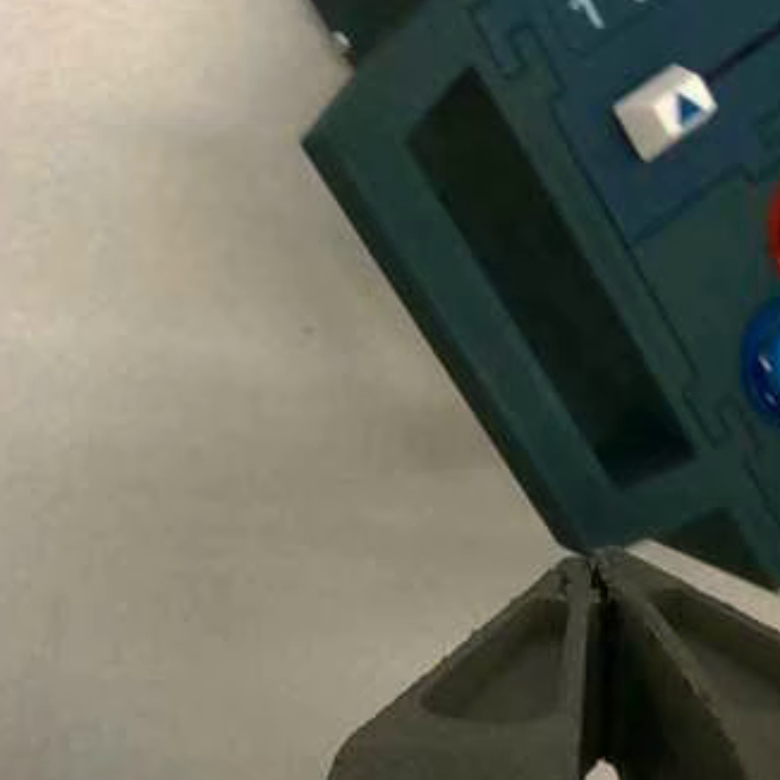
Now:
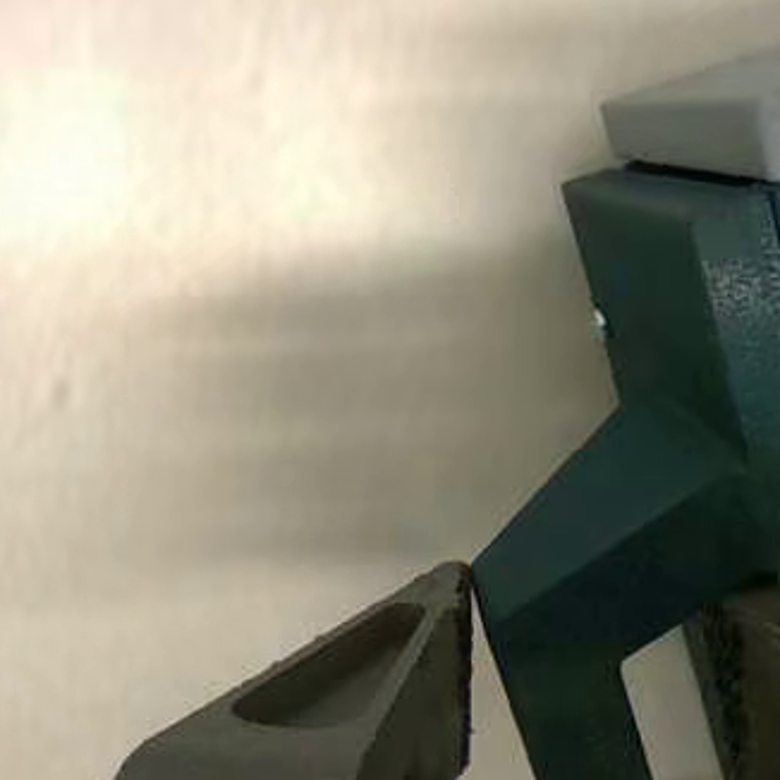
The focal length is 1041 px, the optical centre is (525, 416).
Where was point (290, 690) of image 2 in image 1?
on the gripper
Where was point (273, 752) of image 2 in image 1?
on the gripper
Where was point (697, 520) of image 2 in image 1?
moved
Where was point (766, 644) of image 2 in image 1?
on the gripper
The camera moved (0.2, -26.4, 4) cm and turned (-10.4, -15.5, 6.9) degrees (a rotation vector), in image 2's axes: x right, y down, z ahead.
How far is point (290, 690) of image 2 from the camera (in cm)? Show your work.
Match in image 1: it moves with the camera, so can't triangulate
Estimated depth ≈ 9.5 cm
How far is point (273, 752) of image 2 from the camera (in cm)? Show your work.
Match in image 1: it moves with the camera, so can't triangulate
Estimated depth ≈ 8.2 cm
